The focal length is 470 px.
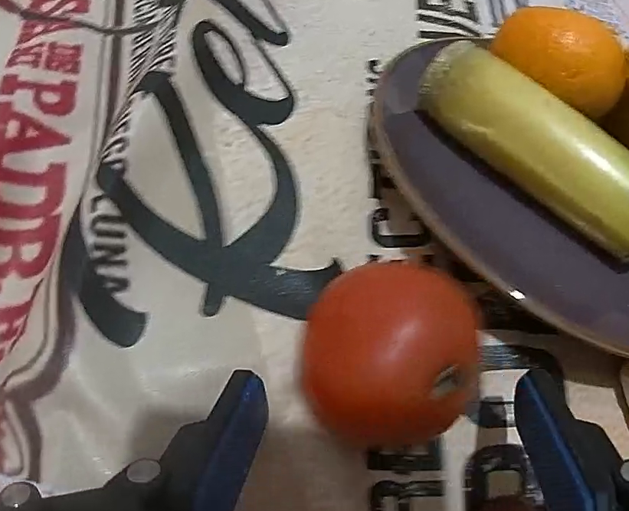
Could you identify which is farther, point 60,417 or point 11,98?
point 11,98

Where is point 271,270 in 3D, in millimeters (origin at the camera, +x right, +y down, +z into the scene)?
(-14, 5, 151)

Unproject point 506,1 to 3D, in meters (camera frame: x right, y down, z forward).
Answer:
(0.123, -0.174, 0.267)

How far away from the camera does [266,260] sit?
0.152m

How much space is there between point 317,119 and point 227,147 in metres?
0.040

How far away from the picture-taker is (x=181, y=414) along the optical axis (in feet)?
0.413

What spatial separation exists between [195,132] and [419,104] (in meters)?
0.088

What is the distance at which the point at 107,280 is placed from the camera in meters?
0.136

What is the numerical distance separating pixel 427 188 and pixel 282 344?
6.7cm

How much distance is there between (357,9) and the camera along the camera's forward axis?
9.59 inches

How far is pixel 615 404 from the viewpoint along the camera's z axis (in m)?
0.133

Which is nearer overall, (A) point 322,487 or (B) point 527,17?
(A) point 322,487

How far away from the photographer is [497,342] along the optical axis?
0.468ft

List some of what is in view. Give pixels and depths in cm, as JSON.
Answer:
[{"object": "red tomato", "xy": [392, 354], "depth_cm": 10.2}, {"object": "plate", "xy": [507, 231], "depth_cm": 15.6}]

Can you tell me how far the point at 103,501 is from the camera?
69 millimetres

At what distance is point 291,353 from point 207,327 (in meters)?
0.027

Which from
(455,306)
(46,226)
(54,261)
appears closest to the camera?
(455,306)

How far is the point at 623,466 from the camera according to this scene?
0.065 m
